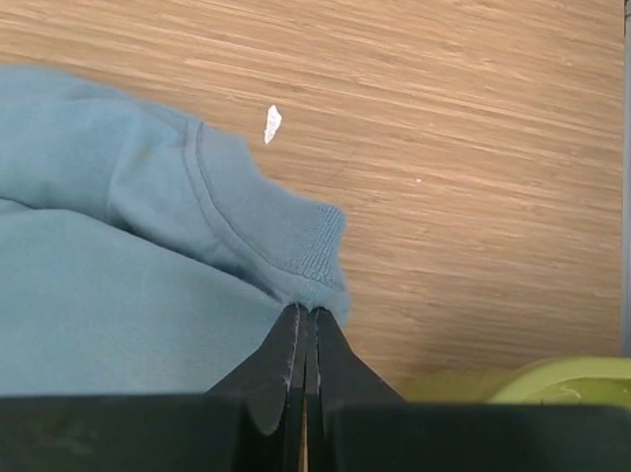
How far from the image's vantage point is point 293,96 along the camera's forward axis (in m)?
0.396

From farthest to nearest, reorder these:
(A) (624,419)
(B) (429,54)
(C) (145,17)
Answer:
(B) (429,54) > (C) (145,17) > (A) (624,419)

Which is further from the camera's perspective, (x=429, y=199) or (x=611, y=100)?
(x=611, y=100)

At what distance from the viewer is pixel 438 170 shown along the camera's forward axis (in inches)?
16.21

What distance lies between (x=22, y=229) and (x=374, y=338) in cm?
23.2

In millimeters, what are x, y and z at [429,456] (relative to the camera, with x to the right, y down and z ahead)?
(7, 14, 32)

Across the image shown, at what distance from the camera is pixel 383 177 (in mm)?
401

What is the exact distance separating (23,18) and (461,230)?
34.1 cm

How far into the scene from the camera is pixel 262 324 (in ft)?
0.894

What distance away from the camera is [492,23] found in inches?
17.55

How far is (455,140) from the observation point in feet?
1.376

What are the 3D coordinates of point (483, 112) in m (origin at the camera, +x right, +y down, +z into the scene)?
(0.134, -0.098, 0.429)

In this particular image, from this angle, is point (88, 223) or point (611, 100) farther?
point (611, 100)

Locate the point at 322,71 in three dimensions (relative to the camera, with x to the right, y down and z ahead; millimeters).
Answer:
(5, -122, 404)

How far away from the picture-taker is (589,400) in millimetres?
373

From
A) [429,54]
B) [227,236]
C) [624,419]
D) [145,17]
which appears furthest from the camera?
[429,54]

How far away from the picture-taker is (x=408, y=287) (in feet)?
1.281

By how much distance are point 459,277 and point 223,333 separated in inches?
7.87

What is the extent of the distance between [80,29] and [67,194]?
148mm

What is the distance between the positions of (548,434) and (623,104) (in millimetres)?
513

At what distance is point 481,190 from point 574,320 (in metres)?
0.126

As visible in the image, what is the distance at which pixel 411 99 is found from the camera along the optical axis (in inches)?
16.41

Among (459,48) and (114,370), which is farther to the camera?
(459,48)
